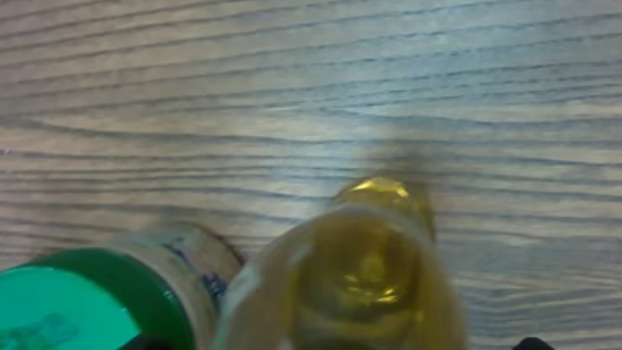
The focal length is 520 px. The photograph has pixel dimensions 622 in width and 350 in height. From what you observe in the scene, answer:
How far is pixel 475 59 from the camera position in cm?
19.5

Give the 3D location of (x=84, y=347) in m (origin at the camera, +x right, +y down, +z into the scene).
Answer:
(-0.059, 0.045, 0.139)

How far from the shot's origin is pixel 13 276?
141mm

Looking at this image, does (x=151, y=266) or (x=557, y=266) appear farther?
(x=557, y=266)

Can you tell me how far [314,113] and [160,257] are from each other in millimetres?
82

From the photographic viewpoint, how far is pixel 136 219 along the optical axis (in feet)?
0.73

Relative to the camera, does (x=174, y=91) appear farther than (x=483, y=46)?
Yes

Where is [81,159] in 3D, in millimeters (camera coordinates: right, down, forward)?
(-97, -7, 227)

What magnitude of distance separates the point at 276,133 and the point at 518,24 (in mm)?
104

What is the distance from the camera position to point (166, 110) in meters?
0.22

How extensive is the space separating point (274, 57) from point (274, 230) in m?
0.07

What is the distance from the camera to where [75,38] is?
22.5 cm

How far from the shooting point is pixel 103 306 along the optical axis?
0.451ft

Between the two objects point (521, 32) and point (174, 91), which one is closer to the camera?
point (521, 32)

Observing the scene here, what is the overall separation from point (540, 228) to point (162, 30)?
6.80 inches

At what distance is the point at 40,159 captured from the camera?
0.23 meters

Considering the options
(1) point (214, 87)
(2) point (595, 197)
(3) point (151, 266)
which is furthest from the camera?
(1) point (214, 87)

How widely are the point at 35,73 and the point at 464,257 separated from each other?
0.644ft

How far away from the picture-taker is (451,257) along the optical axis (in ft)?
0.66

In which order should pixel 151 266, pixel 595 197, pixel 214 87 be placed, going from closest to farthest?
pixel 151 266
pixel 595 197
pixel 214 87

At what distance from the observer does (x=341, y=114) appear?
8.10 inches

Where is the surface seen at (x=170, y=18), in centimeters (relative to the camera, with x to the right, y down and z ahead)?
(-5.8, -6.5, 21.7)

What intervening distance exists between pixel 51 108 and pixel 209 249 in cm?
9.8
